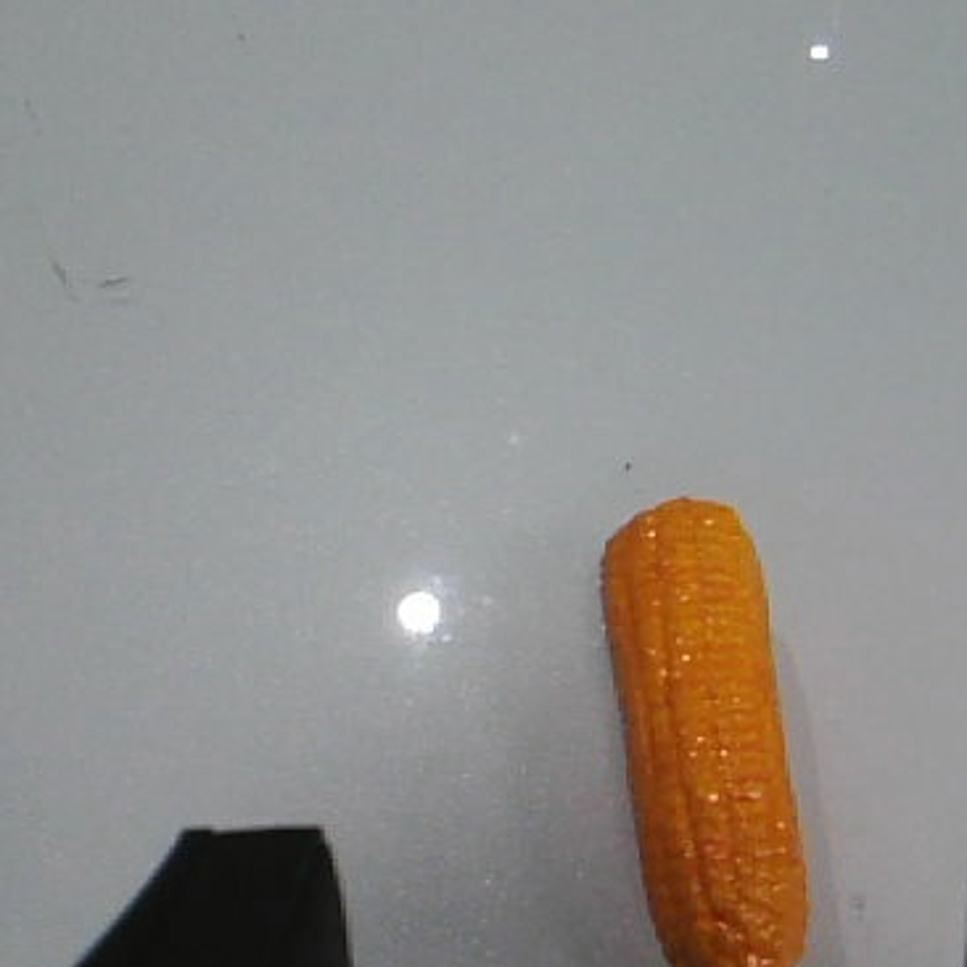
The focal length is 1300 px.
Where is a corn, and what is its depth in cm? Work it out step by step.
Location: (706, 767)
Edge pixels: (627, 781), (789, 756)
Size in the image = √((789 - 627)² + (781 - 756)²) = 164 px
Physical size ≈ 3.9 cm
Distance = focal length · physical size / size in the image = 1300 · 3.9 / 164 = 30.9 cm
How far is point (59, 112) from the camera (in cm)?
51.0
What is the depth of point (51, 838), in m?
0.35
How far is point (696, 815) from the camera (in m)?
0.30
